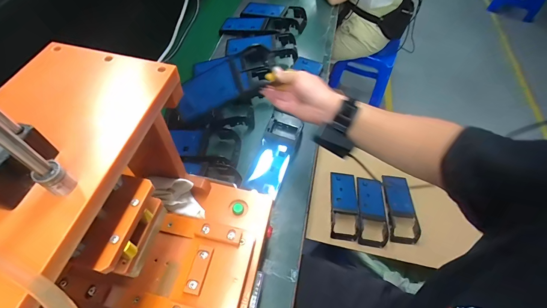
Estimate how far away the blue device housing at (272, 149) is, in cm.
59.8
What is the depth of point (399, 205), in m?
0.808
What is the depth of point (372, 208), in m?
0.801
